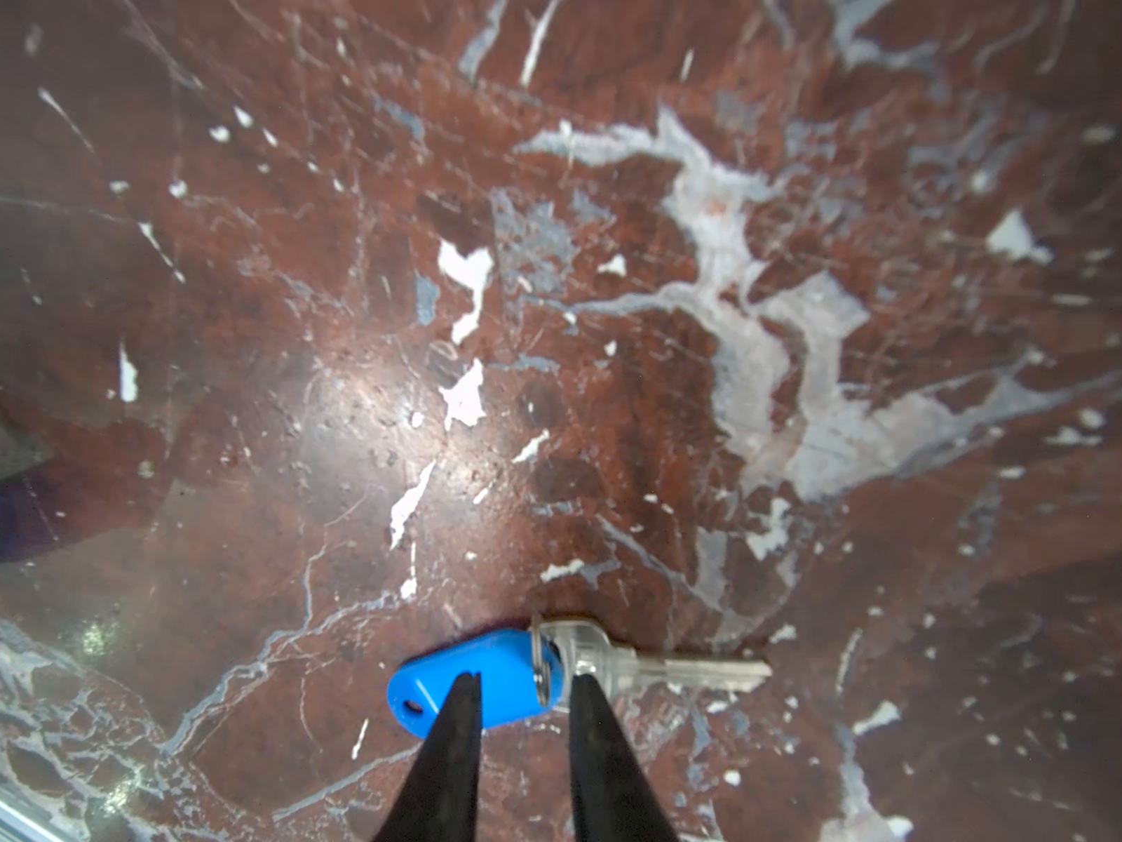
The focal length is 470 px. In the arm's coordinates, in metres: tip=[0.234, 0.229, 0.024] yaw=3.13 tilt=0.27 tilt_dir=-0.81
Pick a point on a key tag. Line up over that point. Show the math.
Key tag: at (510, 656)
Spot straight below the gripper: (536, 644)
Offset right in the image ≈ -0.006 m
Offset up in the image ≈ -0.004 m
Image right, in the arm's axes = (cos(yaw), sin(yaw)) = (cos(3.13), sin(3.13)) = (-1.000, 0.012)
Image up, in the arm's axes = (-sin(yaw), cos(yaw)) = (-0.012, -1.000)
Move = offset right × image right + offset up × image up = -0.006 × (-1.000, 0.012) + (-0.004) × (-0.012, -1.000) = (0.006, 0.004) m
Goal = tip + move = (0.234, 0.229) + (0.006, 0.004) = (0.240, 0.233) m
Length of the move = √(0.006² + 0.004²) = 0.007 m
Already lined up (within 0.02 m)? 0.007 < 0.02, so yes
